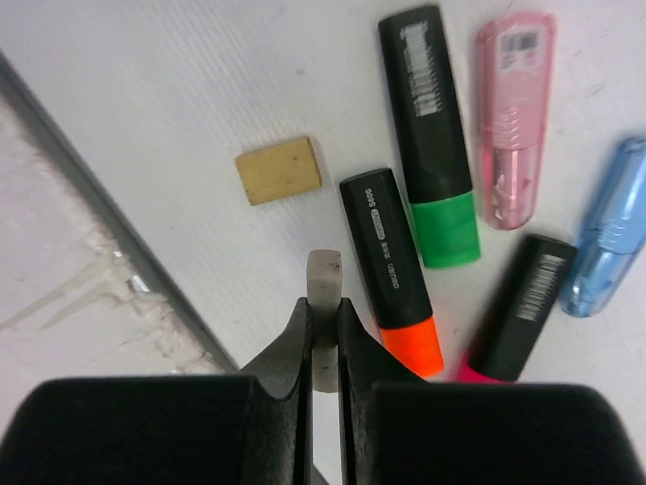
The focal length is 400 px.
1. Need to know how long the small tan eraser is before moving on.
Probably 3.2 centimetres.
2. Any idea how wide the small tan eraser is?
About 2.1 centimetres.
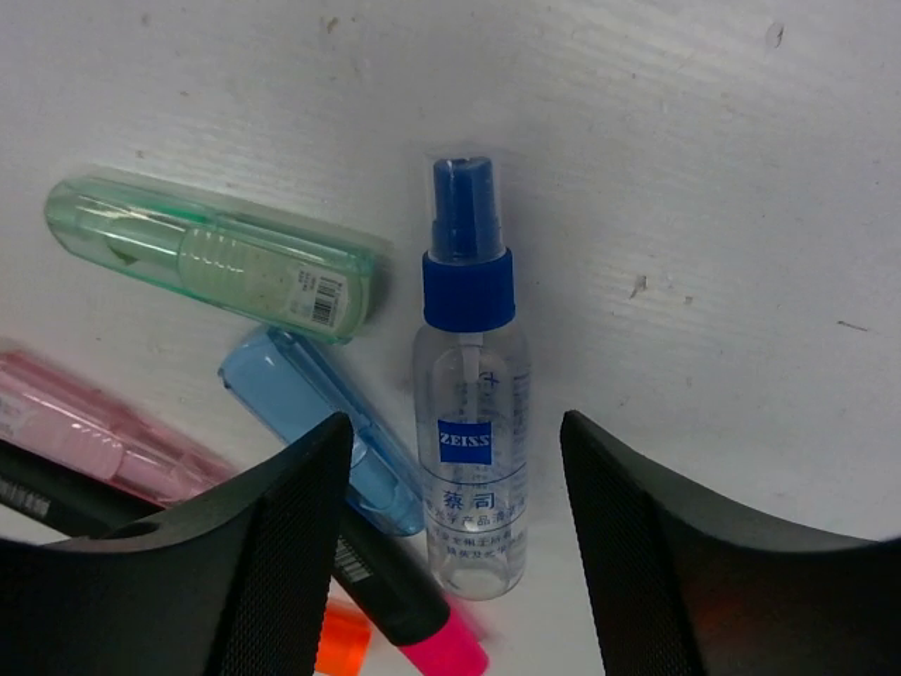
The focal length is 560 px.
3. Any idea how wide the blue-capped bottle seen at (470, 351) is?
About 3.1 centimetres.
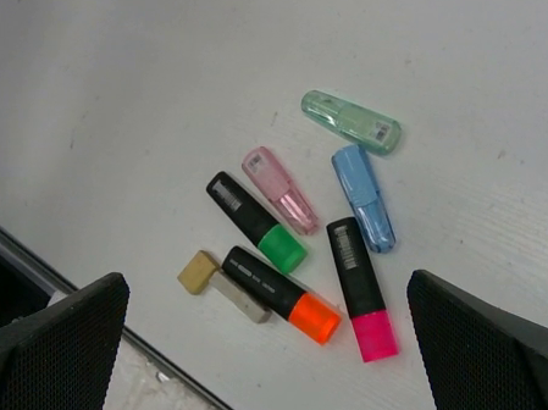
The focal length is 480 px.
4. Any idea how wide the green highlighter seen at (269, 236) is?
About 2.5 centimetres.
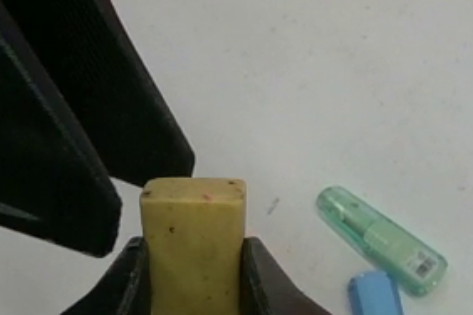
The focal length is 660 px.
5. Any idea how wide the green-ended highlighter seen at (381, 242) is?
About 2.6 centimetres.
